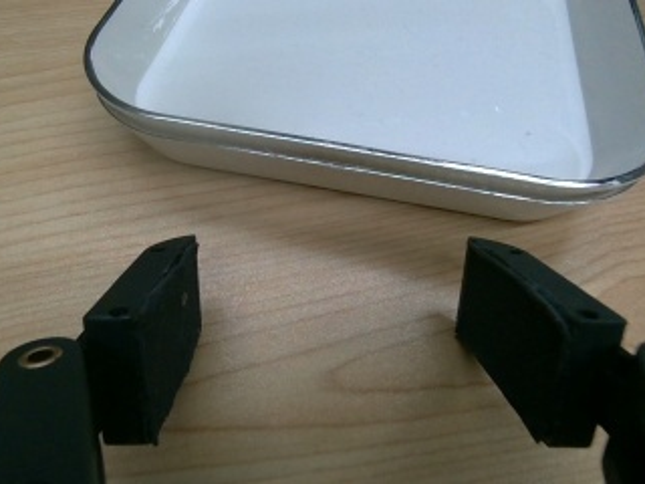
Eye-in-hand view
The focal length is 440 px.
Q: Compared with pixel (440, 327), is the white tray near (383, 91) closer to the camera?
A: no
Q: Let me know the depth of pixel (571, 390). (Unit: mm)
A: about 67 millimeters
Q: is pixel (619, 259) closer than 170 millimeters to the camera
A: yes
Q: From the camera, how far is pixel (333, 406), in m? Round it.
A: about 0.10 meters
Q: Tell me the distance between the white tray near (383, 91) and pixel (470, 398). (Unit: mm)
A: about 95 millimeters
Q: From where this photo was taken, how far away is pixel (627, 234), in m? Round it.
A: about 0.13 meters
